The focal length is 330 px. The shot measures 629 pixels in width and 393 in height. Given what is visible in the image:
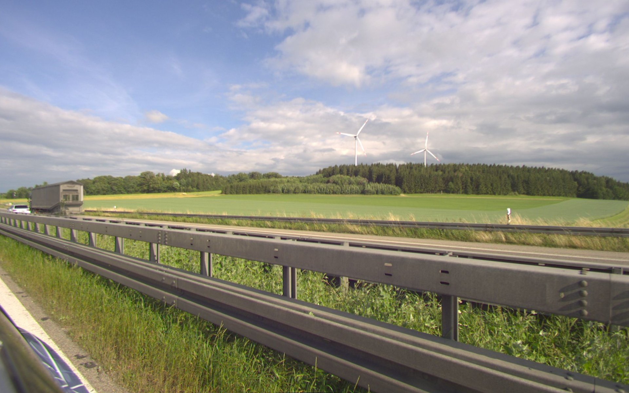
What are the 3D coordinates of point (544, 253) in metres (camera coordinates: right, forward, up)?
(7.31, 10.14, -1.75)

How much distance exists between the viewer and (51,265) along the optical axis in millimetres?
6211

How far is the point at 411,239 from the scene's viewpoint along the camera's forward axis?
1456cm

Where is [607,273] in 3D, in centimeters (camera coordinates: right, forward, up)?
(683, 749, -173)

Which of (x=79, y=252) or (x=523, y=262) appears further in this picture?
(x=523, y=262)

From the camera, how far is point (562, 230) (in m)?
12.3

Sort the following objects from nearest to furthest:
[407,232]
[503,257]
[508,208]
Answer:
[503,257] → [508,208] → [407,232]

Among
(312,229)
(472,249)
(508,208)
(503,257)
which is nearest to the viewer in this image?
(503,257)

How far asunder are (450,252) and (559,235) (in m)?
5.14

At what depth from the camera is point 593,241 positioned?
11.5 metres

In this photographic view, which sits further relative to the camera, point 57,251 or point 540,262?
point 540,262

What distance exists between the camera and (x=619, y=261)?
865cm

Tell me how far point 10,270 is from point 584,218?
704 inches

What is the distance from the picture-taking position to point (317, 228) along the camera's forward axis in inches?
780

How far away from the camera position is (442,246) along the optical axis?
1190 centimetres

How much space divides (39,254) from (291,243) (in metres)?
8.25

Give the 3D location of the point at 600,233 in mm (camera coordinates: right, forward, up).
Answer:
(10246, 11507, -1323)

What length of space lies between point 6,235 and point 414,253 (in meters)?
13.4

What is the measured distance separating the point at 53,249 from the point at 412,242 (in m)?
11.5

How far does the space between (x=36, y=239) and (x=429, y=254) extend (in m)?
10.5

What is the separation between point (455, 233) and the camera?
47.9ft

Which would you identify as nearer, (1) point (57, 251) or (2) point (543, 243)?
(1) point (57, 251)

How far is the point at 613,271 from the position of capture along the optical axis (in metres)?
7.72
